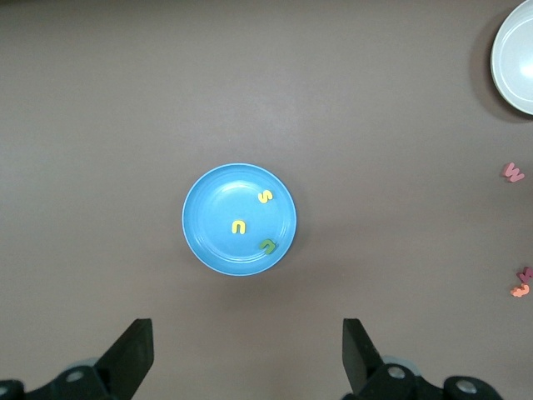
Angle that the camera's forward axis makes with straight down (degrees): 5 degrees
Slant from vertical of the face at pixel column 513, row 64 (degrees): 89 degrees
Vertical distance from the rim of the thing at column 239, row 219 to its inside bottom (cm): 1.9 centimeters
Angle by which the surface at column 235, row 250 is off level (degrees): 5 degrees
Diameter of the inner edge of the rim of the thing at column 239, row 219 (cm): 18.6 centimeters
